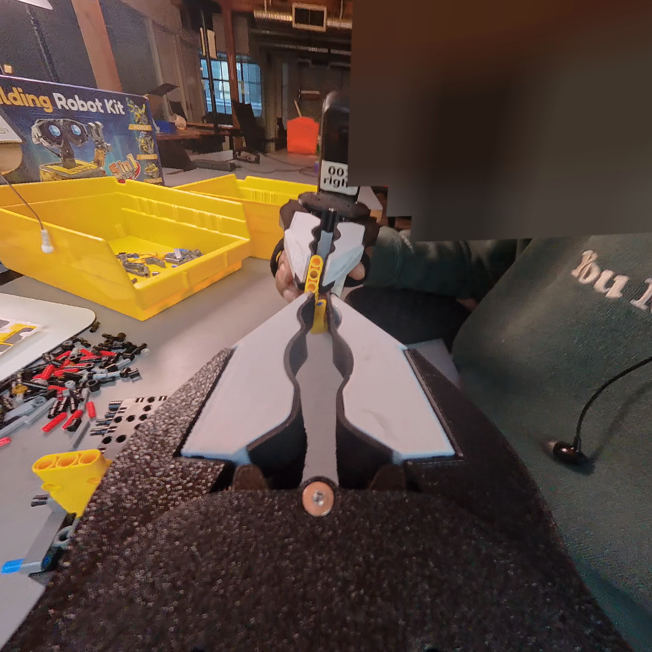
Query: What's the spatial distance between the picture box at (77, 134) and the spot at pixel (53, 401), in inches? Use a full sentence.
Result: From the picture box at (77, 134) to the spot at pixel (53, 401) it is 17.8 inches.
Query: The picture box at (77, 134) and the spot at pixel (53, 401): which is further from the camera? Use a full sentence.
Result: Of the picture box at (77, 134) and the spot at pixel (53, 401), the one sitting further away is the picture box at (77, 134).
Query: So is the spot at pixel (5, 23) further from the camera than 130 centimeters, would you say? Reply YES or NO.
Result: YES.
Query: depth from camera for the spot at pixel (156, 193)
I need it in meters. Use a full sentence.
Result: The estimated depth of the spot at pixel (156, 193) from the camera is 0.464 meters.
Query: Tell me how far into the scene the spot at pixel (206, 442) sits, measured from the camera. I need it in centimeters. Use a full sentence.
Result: Looking through the camera, the spot at pixel (206, 442) is about 6.6 centimeters away.
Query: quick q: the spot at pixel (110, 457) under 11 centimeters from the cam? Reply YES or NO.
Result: NO.
